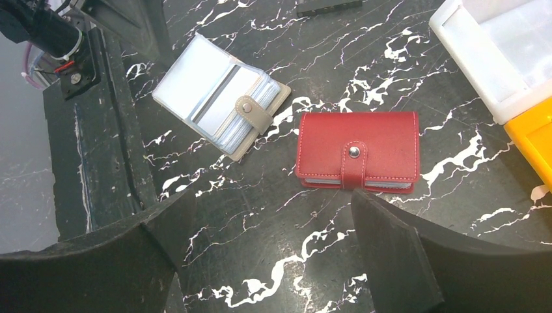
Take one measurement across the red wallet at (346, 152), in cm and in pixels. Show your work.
Actual span ≈ 10.3 cm
Endpoints: (297, 152), (418, 152)
Span in pixels = 418 − 297 = 121 px
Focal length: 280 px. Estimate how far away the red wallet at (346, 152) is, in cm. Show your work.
Depth = focal length × actual span ÷ span in pixels = 280 × 10.3 ÷ 121 = 23.8 cm
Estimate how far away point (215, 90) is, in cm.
33.5
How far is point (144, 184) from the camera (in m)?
0.35
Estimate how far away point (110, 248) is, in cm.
7.6
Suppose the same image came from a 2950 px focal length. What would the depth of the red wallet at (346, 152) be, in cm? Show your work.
Depth = focal length × actual span ÷ span in pixels = 2950 × 10.3 ÷ 121 = 251.1 cm
